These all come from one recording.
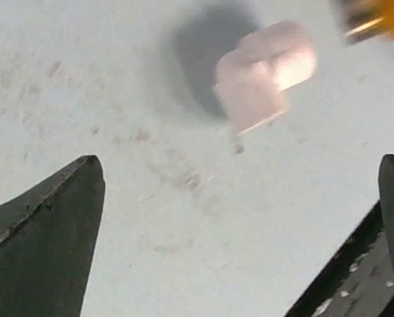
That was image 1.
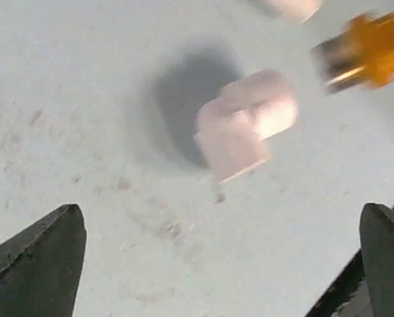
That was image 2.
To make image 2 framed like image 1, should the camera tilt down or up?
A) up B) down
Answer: B) down
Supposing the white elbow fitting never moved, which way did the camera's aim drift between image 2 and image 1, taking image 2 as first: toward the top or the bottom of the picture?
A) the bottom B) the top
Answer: A) the bottom
